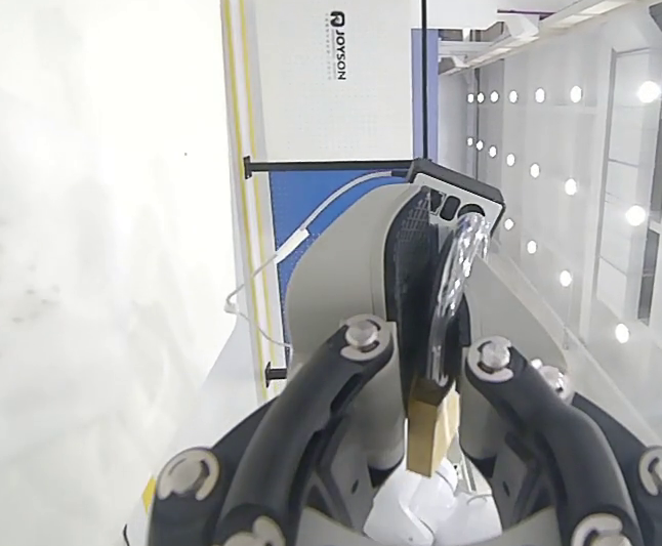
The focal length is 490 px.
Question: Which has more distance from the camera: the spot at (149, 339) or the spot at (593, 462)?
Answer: The spot at (149, 339) is the farther one.

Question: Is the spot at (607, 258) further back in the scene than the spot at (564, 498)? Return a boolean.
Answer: True

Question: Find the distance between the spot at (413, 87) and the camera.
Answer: That's 9.5 feet.

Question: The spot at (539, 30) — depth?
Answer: I'd say 17.8 feet.

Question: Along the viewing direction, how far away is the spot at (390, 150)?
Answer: Depth: 9.9 feet.

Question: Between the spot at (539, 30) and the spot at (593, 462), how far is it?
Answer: The distance is about 21.8 feet.

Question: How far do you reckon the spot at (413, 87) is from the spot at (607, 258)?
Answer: Just about 12.2 feet.

